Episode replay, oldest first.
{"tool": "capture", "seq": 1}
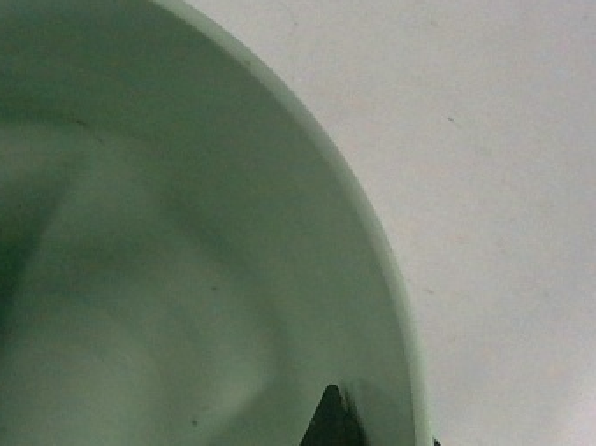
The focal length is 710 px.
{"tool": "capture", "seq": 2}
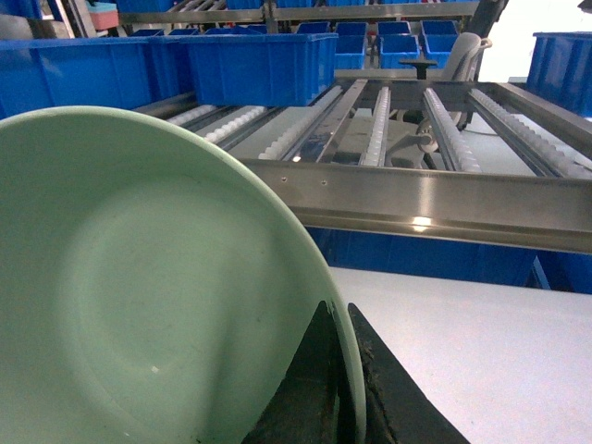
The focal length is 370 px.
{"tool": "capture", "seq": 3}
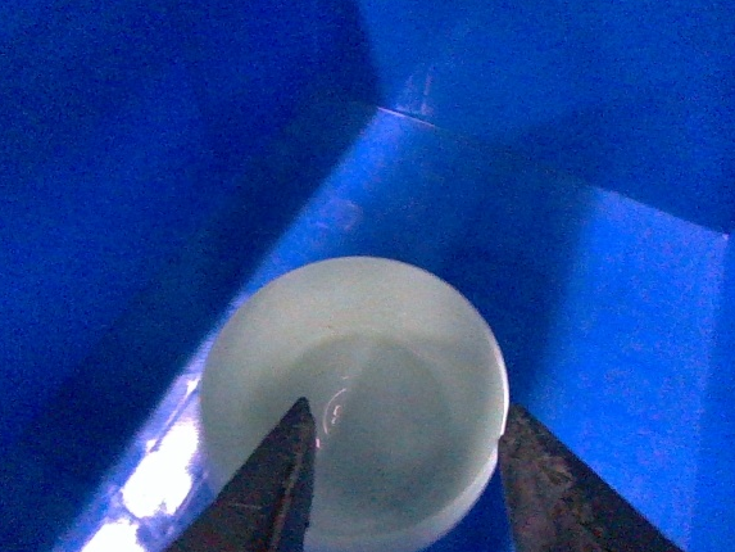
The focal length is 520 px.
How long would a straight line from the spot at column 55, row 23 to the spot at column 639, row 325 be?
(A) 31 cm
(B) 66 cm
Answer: A
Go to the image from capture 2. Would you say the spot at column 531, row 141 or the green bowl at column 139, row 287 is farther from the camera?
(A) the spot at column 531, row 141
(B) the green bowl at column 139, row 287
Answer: A
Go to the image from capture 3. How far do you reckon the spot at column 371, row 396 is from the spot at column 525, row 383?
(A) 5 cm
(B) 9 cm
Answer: B
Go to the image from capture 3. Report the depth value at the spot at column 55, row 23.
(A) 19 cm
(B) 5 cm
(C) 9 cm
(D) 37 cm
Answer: A
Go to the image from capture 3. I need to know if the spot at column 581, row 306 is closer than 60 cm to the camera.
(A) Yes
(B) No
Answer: A
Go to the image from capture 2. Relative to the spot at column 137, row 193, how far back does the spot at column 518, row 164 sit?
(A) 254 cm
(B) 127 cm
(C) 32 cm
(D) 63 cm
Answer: D
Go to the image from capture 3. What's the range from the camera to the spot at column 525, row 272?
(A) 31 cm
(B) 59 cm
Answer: A
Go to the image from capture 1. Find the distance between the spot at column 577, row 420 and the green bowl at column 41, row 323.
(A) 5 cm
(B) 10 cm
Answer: B
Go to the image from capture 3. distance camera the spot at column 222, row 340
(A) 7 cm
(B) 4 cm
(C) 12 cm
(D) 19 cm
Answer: D
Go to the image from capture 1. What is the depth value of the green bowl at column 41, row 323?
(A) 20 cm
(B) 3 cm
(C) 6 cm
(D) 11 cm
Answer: D
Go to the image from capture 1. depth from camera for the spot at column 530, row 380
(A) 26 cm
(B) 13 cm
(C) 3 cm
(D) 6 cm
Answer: B
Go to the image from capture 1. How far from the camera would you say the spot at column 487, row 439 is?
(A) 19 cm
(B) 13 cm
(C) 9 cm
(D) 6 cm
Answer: B
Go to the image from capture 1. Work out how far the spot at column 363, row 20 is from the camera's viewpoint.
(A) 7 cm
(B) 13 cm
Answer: B
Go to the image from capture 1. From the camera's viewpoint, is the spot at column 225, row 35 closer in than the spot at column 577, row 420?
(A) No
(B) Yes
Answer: B
